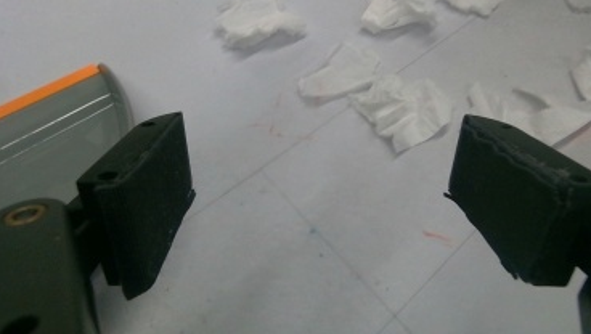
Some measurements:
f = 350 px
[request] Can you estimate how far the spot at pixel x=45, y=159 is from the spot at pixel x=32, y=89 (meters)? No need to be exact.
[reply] Around 0.06m.
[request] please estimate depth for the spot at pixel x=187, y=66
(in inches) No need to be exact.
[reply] Around 9in.
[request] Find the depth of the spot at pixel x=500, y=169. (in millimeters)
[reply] Around 83mm.
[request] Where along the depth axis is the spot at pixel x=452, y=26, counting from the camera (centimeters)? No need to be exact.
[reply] Around 23cm.
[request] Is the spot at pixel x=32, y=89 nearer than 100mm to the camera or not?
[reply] No.
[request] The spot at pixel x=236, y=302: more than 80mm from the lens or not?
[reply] Yes.
